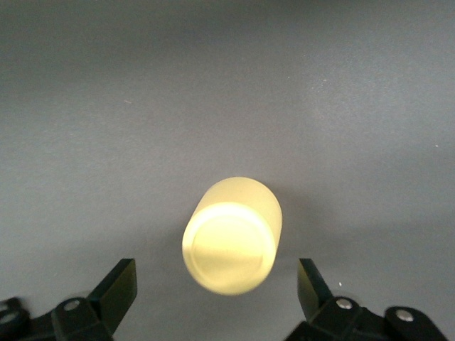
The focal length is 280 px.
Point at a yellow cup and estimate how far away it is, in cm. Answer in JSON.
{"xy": [231, 237], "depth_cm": 16.5}
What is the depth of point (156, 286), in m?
0.255
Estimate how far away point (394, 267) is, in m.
0.237
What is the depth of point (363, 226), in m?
0.237
